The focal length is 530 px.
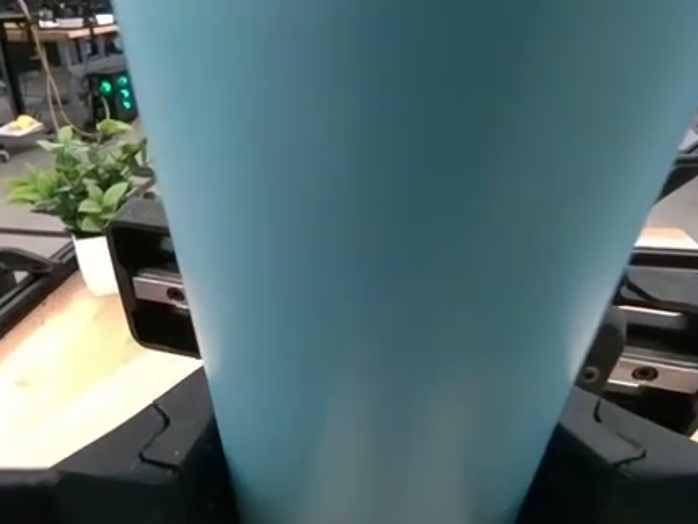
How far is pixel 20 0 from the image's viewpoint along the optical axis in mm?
3367

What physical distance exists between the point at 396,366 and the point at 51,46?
16.056 feet

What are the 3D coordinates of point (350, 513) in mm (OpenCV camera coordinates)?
(0, 31, 65)

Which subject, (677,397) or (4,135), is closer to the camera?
(677,397)

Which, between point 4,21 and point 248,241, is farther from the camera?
point 4,21

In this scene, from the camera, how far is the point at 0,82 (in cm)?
363.3

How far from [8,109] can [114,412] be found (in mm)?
4372

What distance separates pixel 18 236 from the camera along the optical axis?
8.485 feet

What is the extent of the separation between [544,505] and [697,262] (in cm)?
62.9

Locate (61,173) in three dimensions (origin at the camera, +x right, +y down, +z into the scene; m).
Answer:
(-0.265, -0.082, 0.463)

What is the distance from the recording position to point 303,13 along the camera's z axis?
3.7 centimetres

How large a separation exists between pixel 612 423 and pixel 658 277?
9.6 centimetres

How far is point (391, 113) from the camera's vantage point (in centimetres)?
4.0

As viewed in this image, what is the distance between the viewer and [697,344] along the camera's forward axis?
151 mm

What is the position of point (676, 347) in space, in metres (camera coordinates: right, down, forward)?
(0.091, 0.024, 0.154)

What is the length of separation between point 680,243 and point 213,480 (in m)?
0.707

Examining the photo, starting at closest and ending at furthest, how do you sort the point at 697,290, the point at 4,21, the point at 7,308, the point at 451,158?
the point at 451,158, the point at 697,290, the point at 7,308, the point at 4,21

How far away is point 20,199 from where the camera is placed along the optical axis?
45.6 centimetres

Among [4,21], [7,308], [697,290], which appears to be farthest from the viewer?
[4,21]

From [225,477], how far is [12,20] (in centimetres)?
441.3

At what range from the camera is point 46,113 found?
4079mm

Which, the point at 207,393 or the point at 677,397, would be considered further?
the point at 677,397

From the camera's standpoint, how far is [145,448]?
6.1cm
